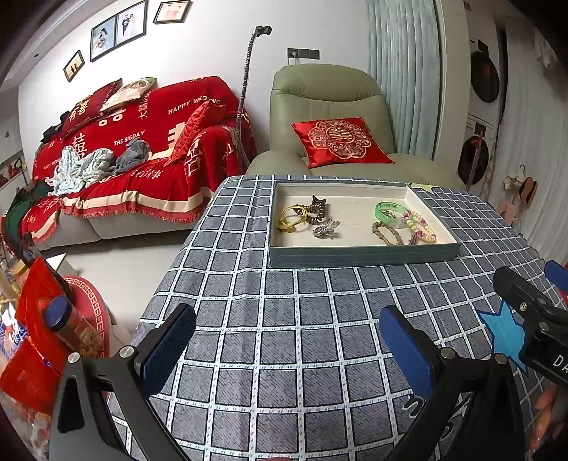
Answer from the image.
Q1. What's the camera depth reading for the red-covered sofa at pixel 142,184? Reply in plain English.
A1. Estimated at 88 centimeters.

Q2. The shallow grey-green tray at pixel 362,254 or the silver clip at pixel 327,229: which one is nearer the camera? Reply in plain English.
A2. That would be the shallow grey-green tray.

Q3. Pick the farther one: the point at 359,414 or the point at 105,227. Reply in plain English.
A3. The point at 105,227 is farther.

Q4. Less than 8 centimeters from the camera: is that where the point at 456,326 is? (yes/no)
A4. No

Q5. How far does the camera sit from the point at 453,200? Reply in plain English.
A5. Somewhere near 44 centimeters.

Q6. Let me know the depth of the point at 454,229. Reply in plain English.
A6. Close to 34 centimeters.

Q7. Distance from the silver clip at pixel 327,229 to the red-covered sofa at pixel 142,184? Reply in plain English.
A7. approx 98 centimeters

